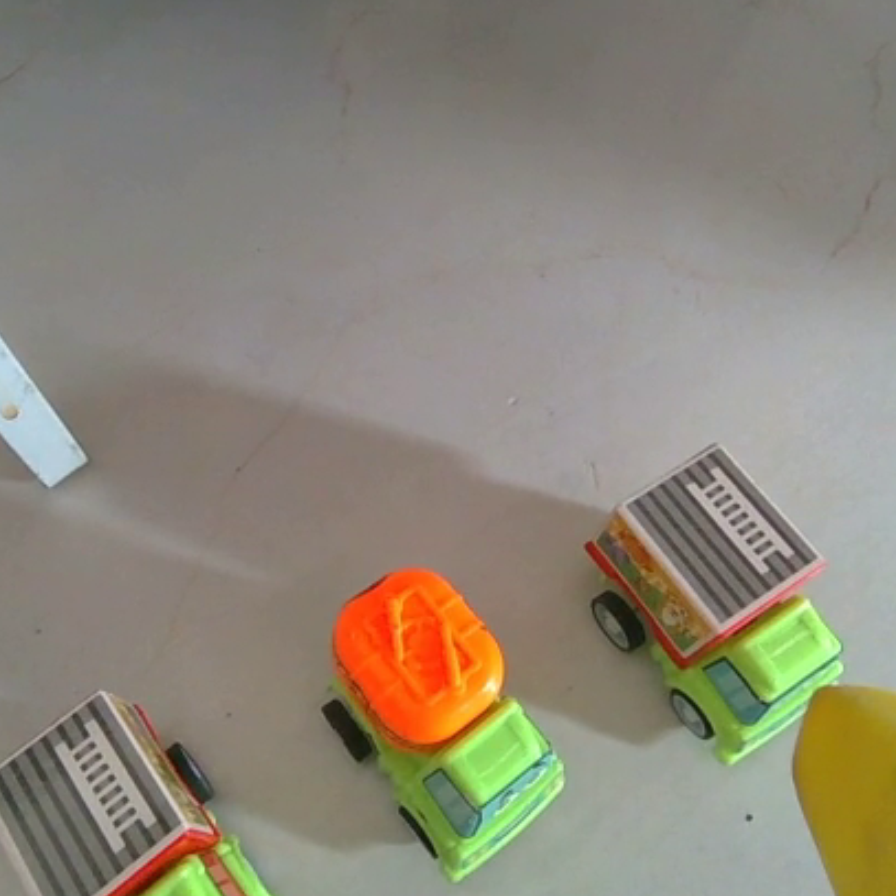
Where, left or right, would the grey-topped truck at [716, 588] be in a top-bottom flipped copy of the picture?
right
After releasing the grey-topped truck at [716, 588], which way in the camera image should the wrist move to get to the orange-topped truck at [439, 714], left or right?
left
